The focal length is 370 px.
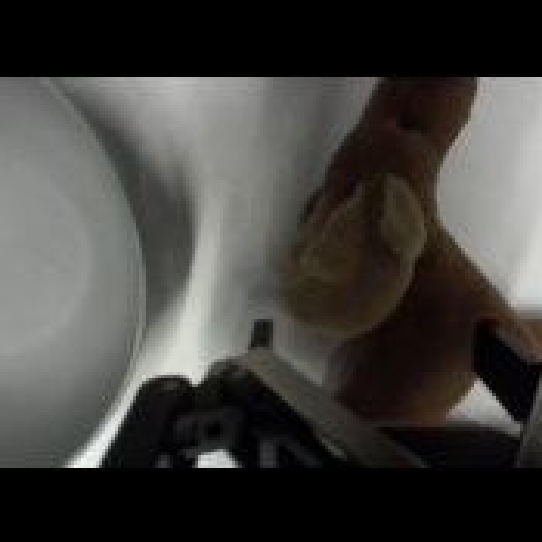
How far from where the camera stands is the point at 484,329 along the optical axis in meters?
0.130

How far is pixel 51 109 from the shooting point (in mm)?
153

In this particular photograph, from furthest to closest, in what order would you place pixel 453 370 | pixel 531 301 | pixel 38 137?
pixel 531 301 → pixel 38 137 → pixel 453 370

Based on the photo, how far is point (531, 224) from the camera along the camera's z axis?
18.4cm

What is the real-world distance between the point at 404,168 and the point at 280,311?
0.090m

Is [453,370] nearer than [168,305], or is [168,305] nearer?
[453,370]

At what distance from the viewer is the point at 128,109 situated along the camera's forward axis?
0.172 meters

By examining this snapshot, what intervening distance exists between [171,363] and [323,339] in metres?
0.076

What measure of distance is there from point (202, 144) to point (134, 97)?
34mm

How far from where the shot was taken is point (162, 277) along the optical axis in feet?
0.598

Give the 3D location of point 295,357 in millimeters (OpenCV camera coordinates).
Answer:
(13, 44, 190)

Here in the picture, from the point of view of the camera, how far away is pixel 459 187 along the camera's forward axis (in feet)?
0.592

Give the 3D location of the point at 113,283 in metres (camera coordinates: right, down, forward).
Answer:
(-0.071, 0.006, 0.176)

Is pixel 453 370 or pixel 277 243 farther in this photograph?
pixel 277 243

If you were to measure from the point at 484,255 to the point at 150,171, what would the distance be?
0.554 feet

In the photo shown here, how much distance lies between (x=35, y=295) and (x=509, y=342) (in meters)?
0.198

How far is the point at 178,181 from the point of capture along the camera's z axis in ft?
0.579

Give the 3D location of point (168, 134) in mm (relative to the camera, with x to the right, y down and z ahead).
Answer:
(-46, -61, 173)

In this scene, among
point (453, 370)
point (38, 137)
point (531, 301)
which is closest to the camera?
point (453, 370)

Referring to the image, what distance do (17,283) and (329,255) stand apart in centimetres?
14.5

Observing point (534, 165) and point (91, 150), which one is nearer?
point (91, 150)

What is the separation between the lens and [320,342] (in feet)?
0.619

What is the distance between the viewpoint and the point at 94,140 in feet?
0.389
